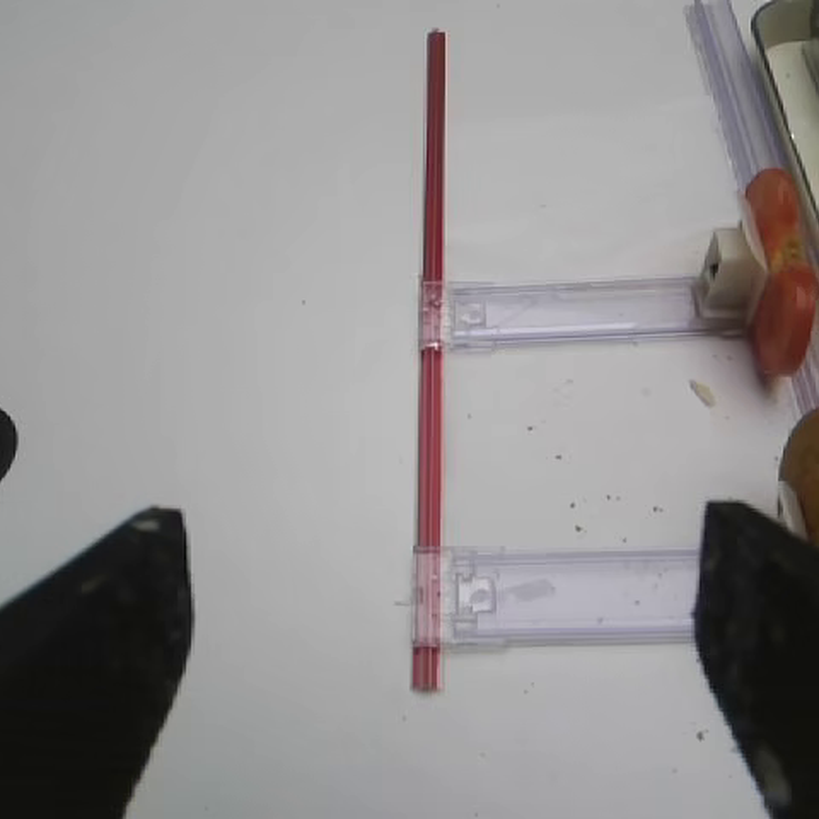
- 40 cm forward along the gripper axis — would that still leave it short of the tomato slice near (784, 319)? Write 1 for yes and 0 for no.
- 0
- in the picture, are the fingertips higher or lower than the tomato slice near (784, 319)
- lower
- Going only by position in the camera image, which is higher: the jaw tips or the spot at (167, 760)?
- the jaw tips
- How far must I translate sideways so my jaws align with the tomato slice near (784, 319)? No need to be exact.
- 5 in right
